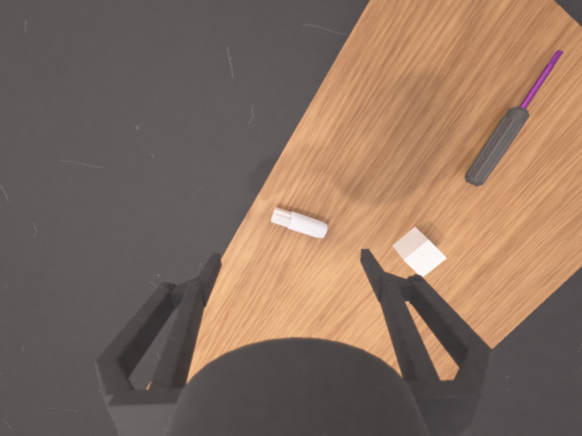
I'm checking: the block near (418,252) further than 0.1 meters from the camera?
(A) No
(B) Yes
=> B
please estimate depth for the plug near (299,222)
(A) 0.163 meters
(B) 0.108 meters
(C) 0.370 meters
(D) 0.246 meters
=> D
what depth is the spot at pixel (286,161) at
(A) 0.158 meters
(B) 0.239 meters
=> B
